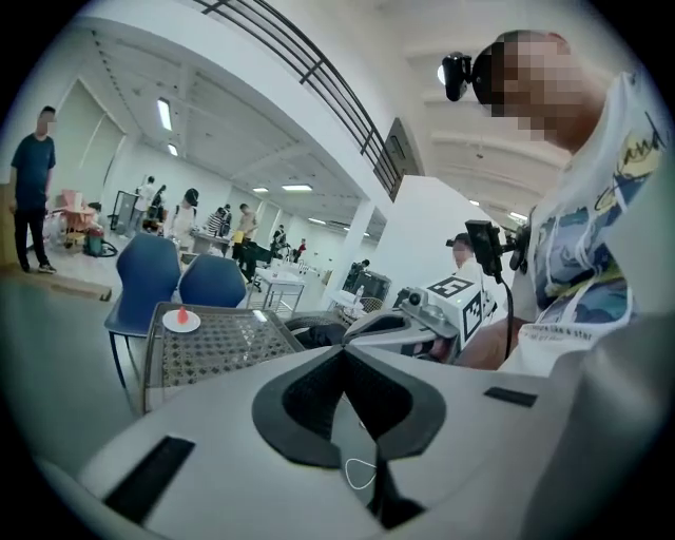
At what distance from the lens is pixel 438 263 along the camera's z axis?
283.7 cm

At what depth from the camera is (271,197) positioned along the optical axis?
18.123ft

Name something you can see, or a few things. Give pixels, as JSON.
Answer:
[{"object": "slice", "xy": [181, 314]}]

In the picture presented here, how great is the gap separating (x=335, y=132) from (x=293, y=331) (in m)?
2.441

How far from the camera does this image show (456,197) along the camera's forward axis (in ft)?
9.068

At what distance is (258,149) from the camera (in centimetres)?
264.0

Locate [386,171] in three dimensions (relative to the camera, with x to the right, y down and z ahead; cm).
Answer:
(114.2, -232.9, 338.7)

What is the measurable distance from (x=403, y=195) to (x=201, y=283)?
13.401 ft

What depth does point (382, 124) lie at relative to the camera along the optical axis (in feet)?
8.996

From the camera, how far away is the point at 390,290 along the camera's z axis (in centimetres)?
328.1

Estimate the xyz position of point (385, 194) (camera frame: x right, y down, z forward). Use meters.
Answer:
(1.020, -1.620, 3.226)

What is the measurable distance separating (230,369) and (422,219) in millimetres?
3761

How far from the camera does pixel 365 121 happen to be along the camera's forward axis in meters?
2.296

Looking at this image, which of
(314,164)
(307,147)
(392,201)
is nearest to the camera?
(307,147)

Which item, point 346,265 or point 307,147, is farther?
point 346,265

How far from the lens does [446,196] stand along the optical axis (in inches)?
113.59

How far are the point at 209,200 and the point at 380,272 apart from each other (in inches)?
250.40
